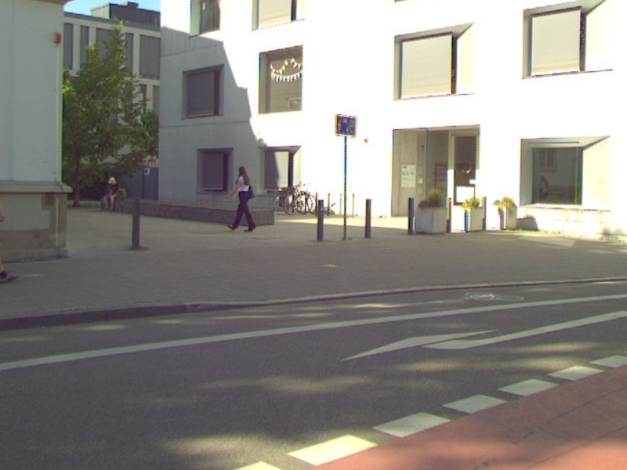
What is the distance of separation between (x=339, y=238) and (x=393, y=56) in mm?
10544

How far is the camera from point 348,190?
91.1ft

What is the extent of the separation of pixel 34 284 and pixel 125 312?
5.56 ft

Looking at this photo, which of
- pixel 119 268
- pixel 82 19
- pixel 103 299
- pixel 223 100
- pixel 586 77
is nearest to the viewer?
pixel 103 299

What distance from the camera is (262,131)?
31221 millimetres

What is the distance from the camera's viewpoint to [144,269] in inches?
457

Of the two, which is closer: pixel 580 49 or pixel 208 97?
pixel 580 49

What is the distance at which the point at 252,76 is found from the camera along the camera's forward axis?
103ft

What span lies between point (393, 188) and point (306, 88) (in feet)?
18.4

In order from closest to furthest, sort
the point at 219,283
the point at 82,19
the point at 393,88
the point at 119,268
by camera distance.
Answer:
the point at 219,283 < the point at 119,268 < the point at 393,88 < the point at 82,19

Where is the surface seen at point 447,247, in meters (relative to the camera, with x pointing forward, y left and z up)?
(16.72, -2.85, -0.25)

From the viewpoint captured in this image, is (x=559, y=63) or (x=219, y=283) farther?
(x=559, y=63)

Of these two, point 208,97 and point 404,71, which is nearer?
point 404,71

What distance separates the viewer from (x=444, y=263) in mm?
14223

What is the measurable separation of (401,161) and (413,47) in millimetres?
3710

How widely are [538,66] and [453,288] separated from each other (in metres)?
12.7

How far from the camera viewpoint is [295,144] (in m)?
29.9

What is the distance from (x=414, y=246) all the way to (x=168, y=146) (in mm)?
22190

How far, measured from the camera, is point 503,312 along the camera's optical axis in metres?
9.39

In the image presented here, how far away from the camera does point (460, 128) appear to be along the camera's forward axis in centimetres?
2627

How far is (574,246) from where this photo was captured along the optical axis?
18.2 m

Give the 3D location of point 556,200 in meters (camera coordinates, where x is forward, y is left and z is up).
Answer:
(24.19, -7.45, 1.04)

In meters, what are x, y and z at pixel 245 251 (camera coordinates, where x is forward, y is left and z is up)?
(14.43, 1.26, -0.28)
